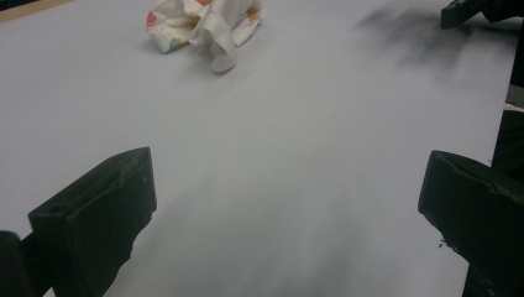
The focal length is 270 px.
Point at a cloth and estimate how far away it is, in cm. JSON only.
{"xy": [215, 24], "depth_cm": 22.3}
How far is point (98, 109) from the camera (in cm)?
21.8
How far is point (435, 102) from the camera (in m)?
0.242
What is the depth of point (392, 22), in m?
0.348
